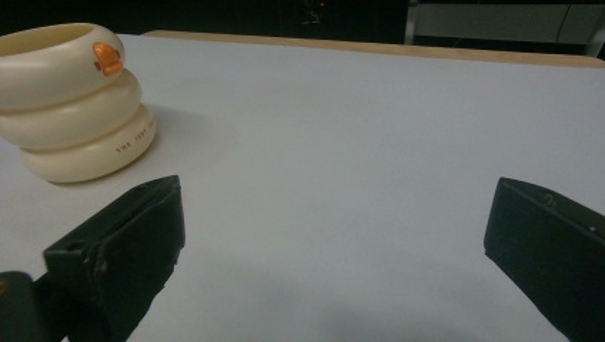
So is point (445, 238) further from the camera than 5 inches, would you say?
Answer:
yep
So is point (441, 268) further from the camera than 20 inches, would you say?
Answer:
nope
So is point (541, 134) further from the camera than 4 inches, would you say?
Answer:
yep
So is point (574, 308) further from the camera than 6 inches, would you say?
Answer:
nope
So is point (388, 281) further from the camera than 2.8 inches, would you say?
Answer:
yep
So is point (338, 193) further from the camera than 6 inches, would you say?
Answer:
yep
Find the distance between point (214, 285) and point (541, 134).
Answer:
approx. 10.5 inches
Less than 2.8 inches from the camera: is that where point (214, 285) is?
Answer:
nope
